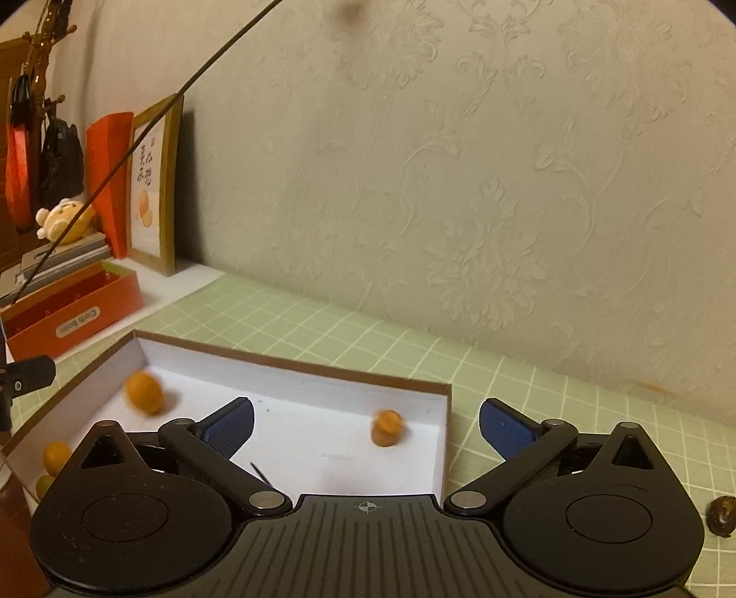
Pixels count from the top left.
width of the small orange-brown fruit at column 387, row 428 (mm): 26
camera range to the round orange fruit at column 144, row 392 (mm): 250
